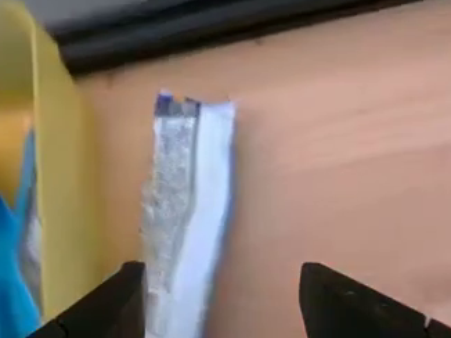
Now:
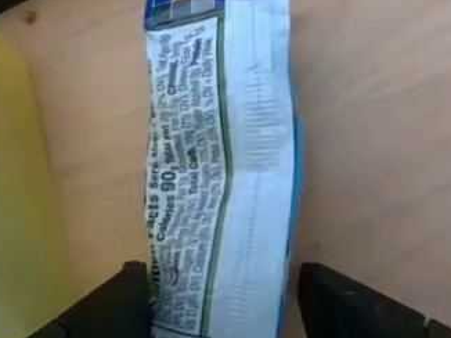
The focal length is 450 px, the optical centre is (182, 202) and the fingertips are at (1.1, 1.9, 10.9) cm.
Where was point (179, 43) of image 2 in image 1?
[172, 126]
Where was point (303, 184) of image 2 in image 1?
[229, 215]
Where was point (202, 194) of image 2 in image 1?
[176, 214]
